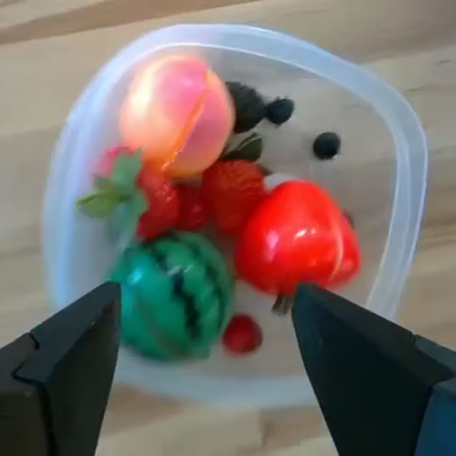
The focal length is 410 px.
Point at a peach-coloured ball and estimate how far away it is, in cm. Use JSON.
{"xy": [175, 113], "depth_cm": 17.3}
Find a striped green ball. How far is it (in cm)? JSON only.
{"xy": [174, 291], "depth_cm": 18.0}
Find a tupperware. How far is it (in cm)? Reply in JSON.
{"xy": [403, 127], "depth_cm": 24.7}
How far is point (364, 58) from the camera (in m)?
0.238
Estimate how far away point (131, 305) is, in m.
0.182
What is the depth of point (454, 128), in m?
0.251
